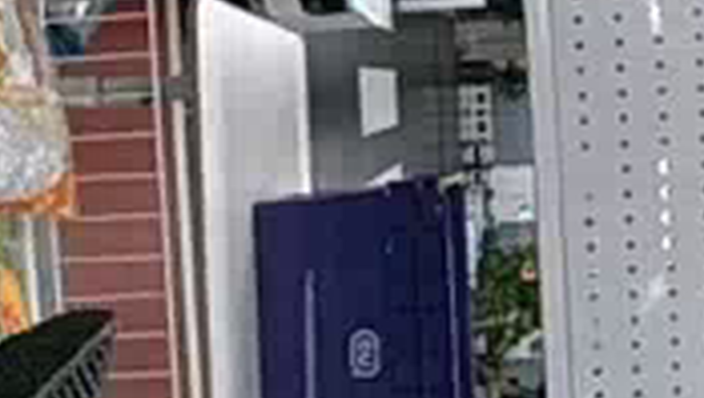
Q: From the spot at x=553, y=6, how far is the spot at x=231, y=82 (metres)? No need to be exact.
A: 0.96 metres
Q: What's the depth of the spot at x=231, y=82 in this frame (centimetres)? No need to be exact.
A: 144 centimetres
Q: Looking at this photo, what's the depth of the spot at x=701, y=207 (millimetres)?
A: 536 millimetres
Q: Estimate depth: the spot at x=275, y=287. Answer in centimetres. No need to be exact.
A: 149 centimetres
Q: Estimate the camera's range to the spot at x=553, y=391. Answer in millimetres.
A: 564 millimetres
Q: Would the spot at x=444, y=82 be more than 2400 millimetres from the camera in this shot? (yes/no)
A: yes
